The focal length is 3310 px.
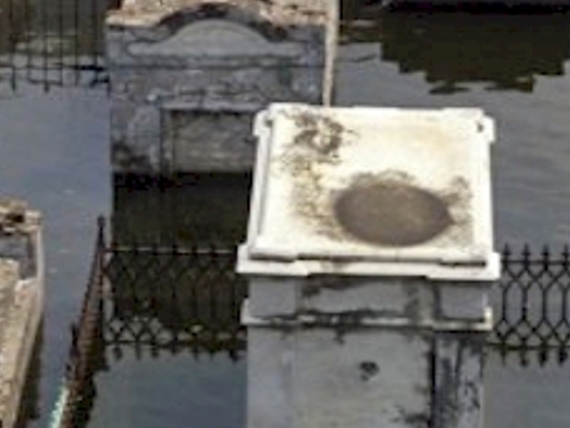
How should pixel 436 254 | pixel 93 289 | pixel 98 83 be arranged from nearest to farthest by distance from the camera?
pixel 436 254 < pixel 93 289 < pixel 98 83

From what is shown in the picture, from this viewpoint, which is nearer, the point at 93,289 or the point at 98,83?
the point at 93,289

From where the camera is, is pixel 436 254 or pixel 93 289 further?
pixel 93 289

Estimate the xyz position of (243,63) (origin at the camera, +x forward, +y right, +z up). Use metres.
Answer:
(35.13, -0.44, 1.59)

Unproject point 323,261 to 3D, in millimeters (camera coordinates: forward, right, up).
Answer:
(26208, 306, -375)

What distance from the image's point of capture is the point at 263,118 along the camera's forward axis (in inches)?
1146

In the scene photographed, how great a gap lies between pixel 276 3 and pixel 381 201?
862 cm

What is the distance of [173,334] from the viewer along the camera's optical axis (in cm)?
3201

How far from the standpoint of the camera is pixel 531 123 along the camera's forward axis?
38454 millimetres

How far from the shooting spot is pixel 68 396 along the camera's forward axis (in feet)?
96.2

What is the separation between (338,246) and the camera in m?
26.5

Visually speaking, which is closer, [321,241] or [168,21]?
[321,241]

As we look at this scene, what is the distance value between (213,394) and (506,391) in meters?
2.70

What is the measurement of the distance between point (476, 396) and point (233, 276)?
6.81m

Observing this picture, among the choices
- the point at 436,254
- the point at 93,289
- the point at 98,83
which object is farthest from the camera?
the point at 98,83

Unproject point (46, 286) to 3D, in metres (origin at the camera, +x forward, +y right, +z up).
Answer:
(32.91, -2.37, -0.72)

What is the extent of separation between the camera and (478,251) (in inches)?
1035

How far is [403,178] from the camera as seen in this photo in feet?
91.5

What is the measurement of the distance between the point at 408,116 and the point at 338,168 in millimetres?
1343

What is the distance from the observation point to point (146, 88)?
35320mm

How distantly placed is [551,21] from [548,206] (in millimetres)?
7265

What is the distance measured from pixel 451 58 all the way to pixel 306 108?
11850 millimetres

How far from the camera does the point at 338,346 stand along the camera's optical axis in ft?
86.9
